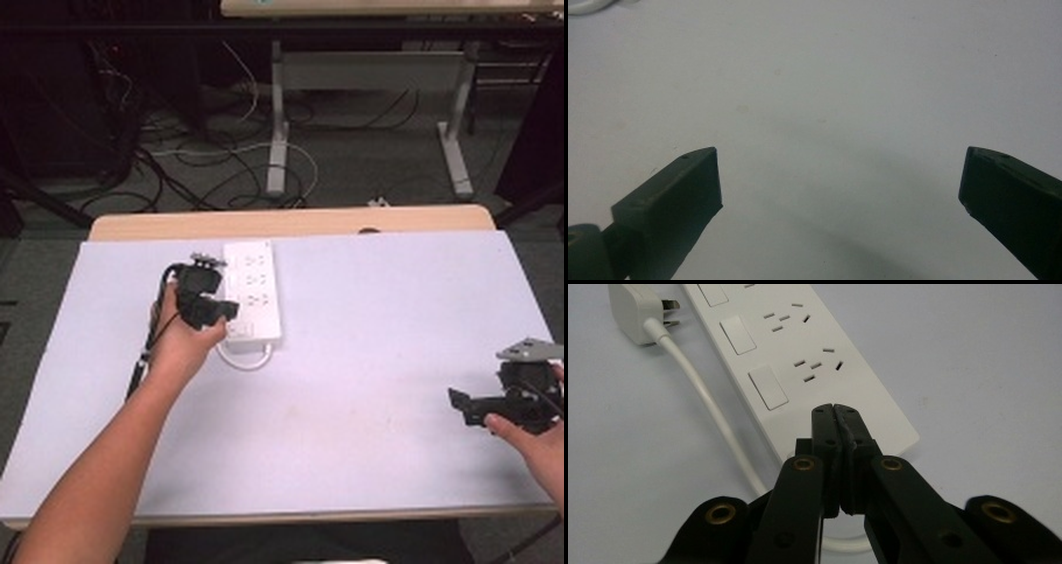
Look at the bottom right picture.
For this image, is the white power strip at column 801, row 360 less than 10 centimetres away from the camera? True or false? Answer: false
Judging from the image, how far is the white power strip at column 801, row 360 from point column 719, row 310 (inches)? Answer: 2.7
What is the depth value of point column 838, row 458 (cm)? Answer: 8.2
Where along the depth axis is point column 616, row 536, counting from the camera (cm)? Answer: 14.0
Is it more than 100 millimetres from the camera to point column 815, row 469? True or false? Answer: false
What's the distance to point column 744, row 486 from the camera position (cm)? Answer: 15.9
